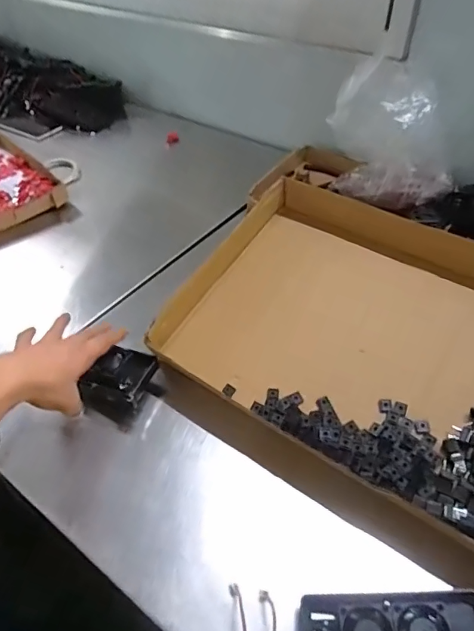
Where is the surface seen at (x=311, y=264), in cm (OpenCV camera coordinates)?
(10.1, -6.9, 60.7)

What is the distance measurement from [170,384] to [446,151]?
0.65m

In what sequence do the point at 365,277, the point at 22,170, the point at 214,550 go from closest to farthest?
the point at 214,550, the point at 365,277, the point at 22,170

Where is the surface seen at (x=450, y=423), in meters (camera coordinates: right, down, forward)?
(0.220, 0.111, 0.461)

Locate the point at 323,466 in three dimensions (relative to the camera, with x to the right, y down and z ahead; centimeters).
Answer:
(8.9, 15.5, 45.8)

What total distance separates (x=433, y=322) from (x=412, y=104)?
347 mm

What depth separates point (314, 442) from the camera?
467 mm

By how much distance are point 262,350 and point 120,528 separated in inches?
9.67

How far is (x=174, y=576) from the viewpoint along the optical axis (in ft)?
1.32

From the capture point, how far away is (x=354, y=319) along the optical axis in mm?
561

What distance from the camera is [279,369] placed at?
53.2 cm

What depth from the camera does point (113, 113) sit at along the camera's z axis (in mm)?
1049

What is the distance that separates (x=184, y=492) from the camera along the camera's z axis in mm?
452

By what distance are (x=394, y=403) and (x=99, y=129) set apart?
916 millimetres

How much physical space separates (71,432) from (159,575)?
187mm

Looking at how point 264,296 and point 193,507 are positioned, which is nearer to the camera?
point 193,507

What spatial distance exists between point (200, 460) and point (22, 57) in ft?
3.79

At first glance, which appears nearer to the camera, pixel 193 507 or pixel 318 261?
pixel 193 507

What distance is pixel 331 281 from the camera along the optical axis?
1.954 feet

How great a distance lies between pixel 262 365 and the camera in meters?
0.54

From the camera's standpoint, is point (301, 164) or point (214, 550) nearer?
point (214, 550)

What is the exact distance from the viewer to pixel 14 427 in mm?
498

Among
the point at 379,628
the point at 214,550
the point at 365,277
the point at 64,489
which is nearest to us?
the point at 379,628
